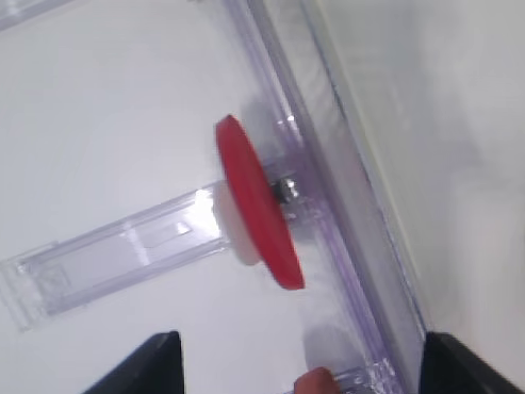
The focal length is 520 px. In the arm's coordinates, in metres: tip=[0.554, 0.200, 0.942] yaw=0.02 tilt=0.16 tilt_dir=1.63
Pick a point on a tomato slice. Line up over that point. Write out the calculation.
Tomato slice: pixel (260, 213)
Going straight down, the gripper lands at: (300, 252)
Offset right in the picture ≈ -0.015 m
Offset up in the picture ≈ 0.019 m
Picture right, in the arm's axes = (cos(yaw), sin(yaw)) = (cos(0.02), sin(0.02)) = (1.000, 0.020)
Picture up, in the arm's axes = (-sin(yaw), cos(yaw)) = (-0.020, 1.000)
Move = offset right * picture right + offset up * picture up = -0.015 * (1.000, 0.020) + 0.019 * (-0.020, 1.000) = (-0.015, 0.019) m
Target = tip + move = (0.554, 0.200) + (-0.015, 0.019) = (0.539, 0.219) m
Distance to move = sqrt((-0.015)^2 + 0.019^2) = 0.024 m
Lined up before moving (within 0.02 m)? 0.024 >= 0.02, so no
